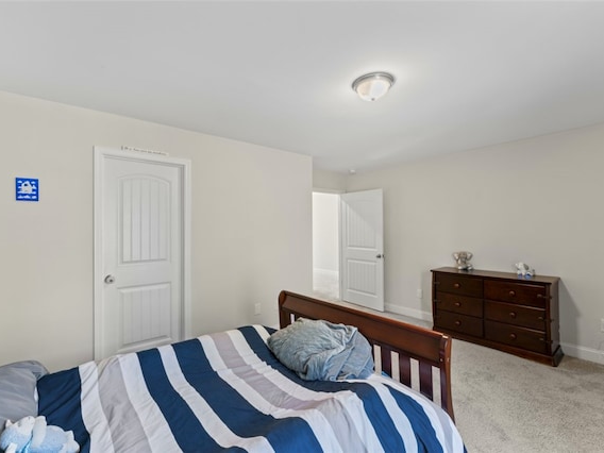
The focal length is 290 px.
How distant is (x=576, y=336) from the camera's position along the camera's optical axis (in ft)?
9.77

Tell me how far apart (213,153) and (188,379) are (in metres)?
2.24

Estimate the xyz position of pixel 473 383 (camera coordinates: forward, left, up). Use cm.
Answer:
(247, -144, -132)

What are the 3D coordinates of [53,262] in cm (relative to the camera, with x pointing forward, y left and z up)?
(221, 192, -28)

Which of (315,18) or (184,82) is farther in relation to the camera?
(184,82)

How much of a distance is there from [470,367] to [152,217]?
3.29m

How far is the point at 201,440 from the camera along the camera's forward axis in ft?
3.39

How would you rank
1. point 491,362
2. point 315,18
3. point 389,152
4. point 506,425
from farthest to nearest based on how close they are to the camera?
point 389,152
point 491,362
point 506,425
point 315,18

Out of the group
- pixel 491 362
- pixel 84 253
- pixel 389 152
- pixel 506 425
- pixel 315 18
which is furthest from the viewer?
pixel 389 152

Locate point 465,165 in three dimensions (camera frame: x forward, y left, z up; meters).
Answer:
(3.77, -2.09, 0.78)

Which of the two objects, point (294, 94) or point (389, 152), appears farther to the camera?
point (389, 152)

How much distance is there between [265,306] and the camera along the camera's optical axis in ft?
11.3

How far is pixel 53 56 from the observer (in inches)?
64.5

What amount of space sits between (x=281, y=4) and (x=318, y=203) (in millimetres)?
6491

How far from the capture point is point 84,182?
233cm

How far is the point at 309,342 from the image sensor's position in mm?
1592

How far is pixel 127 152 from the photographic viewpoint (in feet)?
8.28

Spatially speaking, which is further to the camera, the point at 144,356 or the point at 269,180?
the point at 269,180

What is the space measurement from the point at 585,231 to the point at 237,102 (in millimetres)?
3538

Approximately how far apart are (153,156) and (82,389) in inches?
77.3

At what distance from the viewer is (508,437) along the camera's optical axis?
1.84 m

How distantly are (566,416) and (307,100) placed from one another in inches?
114

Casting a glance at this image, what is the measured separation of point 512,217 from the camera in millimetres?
3404
